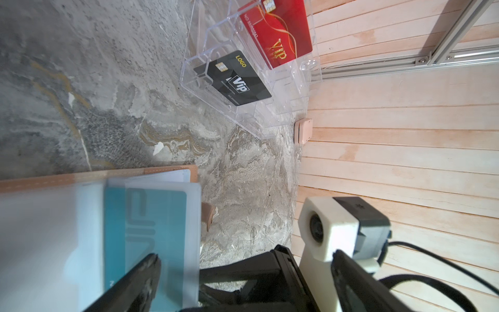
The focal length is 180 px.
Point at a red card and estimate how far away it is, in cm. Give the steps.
Location: (281, 32)
Endpoints: (253, 40), (306, 17)
Size in the image = √((306 - 253)² + (40 - 17)²) = 58 px
Physical size ≈ 5.4 cm
Depth = focal length · physical size / size in the image = 180 · 5.4 / 58 = 16.8 cm
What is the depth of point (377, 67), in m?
0.622
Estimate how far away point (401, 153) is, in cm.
59.7
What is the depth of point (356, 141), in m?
0.659
